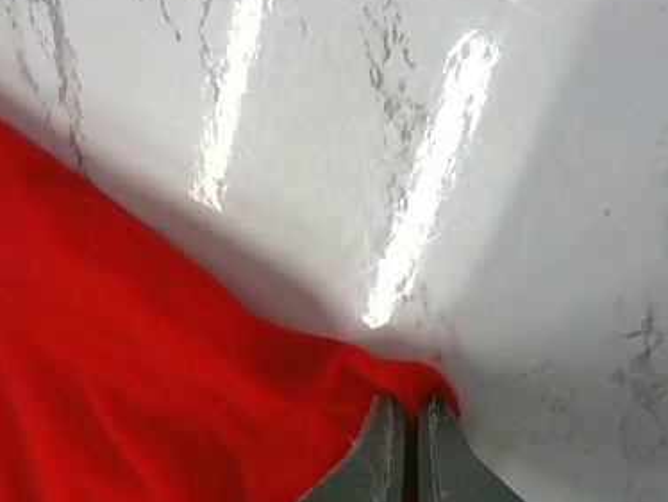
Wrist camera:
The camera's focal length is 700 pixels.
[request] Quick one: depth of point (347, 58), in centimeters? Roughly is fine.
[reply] 14 cm.
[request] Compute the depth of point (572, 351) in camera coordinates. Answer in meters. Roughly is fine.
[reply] 0.13 m.
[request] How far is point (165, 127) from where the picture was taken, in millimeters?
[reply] 174 mm.
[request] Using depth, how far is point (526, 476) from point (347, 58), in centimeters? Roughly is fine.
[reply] 9 cm.
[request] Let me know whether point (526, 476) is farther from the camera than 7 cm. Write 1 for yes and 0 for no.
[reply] 1
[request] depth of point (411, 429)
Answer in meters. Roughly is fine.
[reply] 0.13 m.
